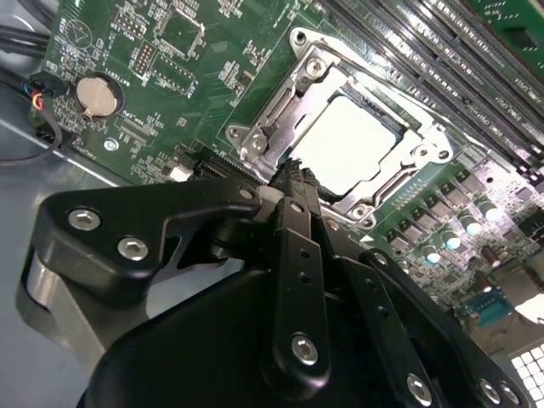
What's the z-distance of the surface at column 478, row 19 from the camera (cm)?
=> 13.7 cm.
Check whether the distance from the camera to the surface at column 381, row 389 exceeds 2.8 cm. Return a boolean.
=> True
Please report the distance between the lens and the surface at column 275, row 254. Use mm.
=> 91 mm.
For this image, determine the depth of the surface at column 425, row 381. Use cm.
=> 6.7 cm.
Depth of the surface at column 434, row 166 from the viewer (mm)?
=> 178 mm.
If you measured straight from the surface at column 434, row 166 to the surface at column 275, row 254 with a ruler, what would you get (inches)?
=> 5.0 in.
